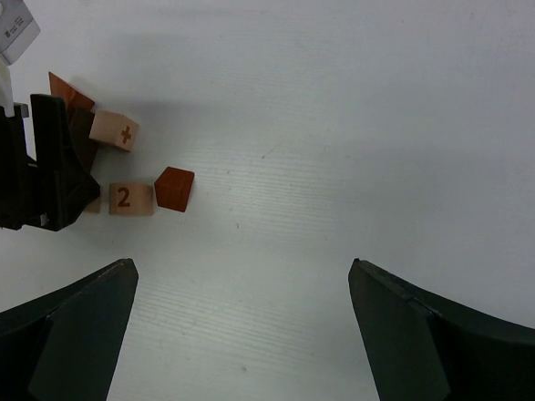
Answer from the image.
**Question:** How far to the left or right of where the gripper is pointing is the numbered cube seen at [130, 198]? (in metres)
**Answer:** 0.100 metres to the left, approximately.

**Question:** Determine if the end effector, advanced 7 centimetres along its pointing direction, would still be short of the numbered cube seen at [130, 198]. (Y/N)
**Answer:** Y

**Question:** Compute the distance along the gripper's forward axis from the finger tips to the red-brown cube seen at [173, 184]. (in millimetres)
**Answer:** The red-brown cube seen at [173, 184]: 157 millimetres.

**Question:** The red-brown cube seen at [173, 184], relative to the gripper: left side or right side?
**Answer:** Left.

